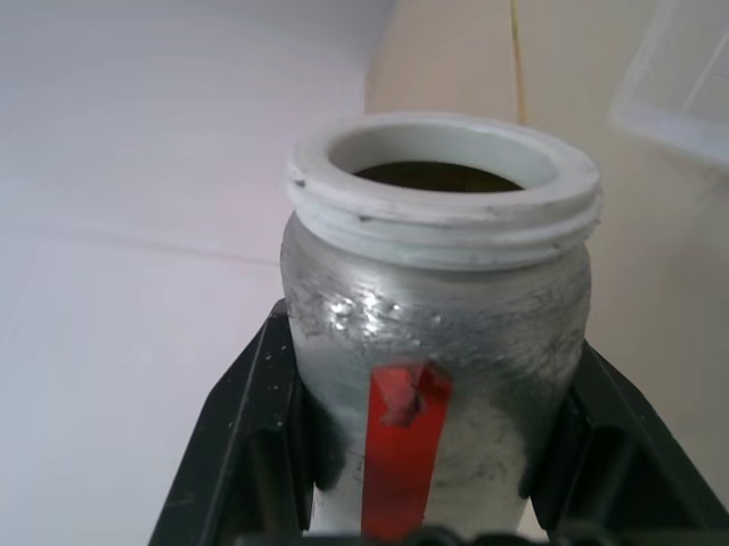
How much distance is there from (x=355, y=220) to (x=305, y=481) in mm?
40

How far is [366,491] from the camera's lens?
0.06 metres

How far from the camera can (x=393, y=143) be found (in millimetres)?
67

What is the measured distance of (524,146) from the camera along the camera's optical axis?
6.4 centimetres

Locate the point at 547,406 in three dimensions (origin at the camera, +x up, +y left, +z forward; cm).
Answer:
(-1.8, -2.5, 6.1)

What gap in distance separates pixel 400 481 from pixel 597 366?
0.04 meters

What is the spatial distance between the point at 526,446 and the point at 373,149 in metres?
0.05

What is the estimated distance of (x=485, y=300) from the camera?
0.05 m

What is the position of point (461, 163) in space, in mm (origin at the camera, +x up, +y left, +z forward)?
(17, -15, 68)

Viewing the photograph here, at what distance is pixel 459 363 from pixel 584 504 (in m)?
0.03

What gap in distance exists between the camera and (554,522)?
0.223 ft

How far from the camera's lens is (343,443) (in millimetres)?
62

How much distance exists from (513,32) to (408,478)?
34.9cm

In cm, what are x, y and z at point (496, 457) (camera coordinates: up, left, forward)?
(-2.5, -1.8, 6.1)

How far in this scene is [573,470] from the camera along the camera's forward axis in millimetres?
63

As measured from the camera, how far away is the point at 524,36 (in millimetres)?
307

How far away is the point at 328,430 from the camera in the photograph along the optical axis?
2.48 inches
